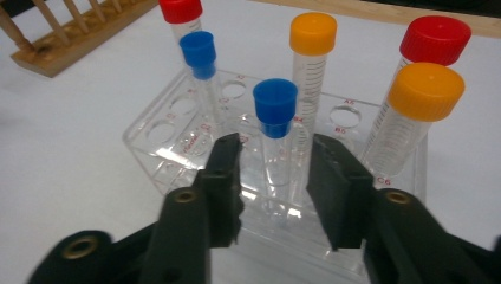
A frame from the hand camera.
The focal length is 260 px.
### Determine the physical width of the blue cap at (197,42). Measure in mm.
15 mm.

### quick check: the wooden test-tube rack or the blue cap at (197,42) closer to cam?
The blue cap.

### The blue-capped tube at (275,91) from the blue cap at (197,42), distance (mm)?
50 mm.

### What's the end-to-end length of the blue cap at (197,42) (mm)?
22 mm.

